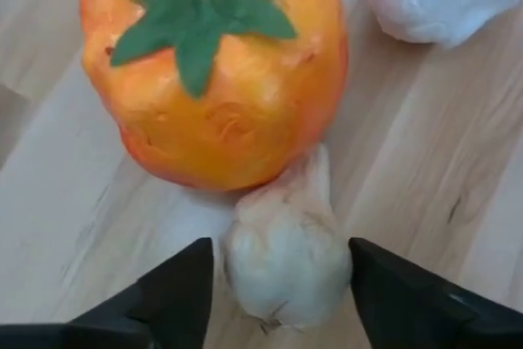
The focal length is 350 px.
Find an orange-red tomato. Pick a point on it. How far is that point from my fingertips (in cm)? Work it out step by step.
Where the fingertips would meet: at (280, 256), depth ≈ 11.0 cm
Orange-red tomato: at (216, 142), depth ≈ 8.6 cm
Forward = object depth - fingertip depth = 8.6 - 11.0 = -2.4 cm
Right of the fingertips ≈ -1.8 cm
Down from the fingertips ≈ -3.2 cm
Total distance = √(forward² + right² + down²) = √((-2.4)² + (-1.8)² + (-3.2)²) = 4.4 cm
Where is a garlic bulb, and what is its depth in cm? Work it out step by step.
Location: (286, 251)
Edges: (269, 184), (302, 326)
Apparent span = √((302 - 269)² + (326 - 184)²) = 146 px
Actual span ≈ 4.4 cm
Distance = focal length × actual span / apparent span = 350 × 4.4 / 146 = 10.5 cm
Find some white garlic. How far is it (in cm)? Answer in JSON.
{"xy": [441, 21], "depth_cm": 11.5}
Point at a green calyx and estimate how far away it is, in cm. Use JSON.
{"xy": [185, 25], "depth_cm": 7.9}
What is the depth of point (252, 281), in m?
0.098
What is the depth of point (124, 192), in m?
0.136
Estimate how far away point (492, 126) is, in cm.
13.1
